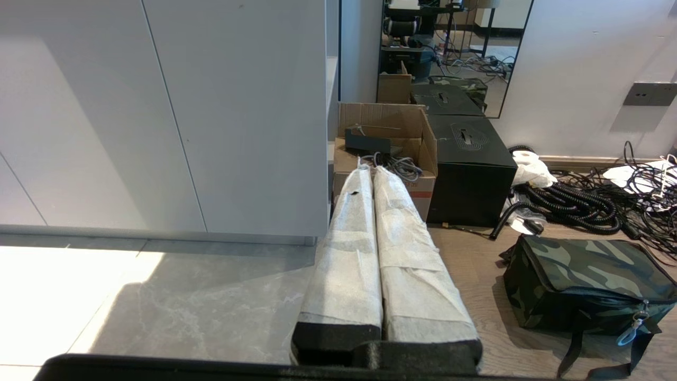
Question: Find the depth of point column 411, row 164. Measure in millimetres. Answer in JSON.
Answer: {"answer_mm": 1020}

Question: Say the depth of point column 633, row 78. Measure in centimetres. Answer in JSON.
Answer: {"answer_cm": 126.6}

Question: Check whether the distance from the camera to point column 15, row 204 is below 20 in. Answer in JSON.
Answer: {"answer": false}

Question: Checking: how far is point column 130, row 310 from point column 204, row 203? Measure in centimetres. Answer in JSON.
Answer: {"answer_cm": 34.0}

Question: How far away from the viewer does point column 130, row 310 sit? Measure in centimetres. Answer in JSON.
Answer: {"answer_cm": 89.1}

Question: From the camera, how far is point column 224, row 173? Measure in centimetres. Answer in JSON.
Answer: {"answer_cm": 85.6}

